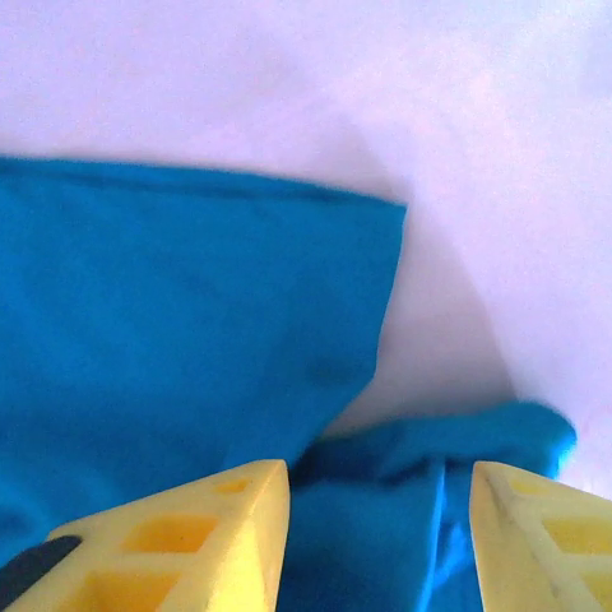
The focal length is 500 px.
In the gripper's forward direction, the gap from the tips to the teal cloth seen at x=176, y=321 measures 71 mm.
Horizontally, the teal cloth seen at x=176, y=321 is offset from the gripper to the left.
